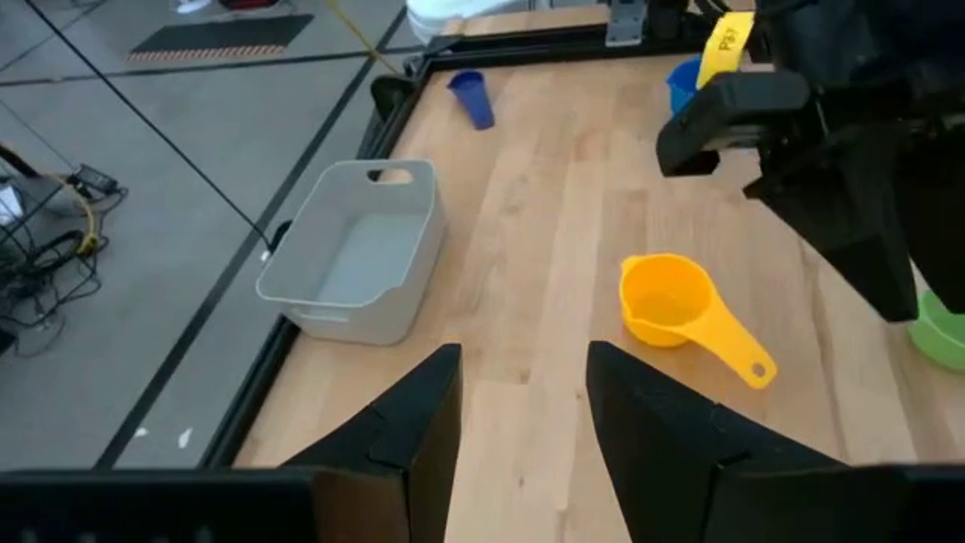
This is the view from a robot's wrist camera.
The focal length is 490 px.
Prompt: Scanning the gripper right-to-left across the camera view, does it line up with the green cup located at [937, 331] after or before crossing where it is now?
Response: Before.

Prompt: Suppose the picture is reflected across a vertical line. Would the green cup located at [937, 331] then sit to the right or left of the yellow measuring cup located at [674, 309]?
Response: Left.

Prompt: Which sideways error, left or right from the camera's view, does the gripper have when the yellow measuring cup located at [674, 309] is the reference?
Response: Left.

